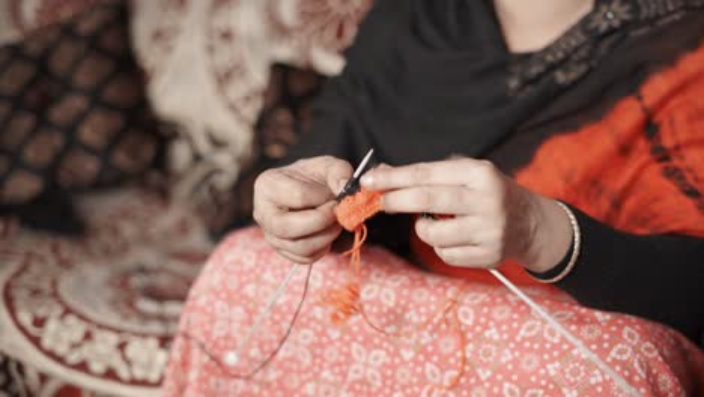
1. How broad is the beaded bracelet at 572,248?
5.6 centimeters
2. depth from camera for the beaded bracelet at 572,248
79.1 centimeters
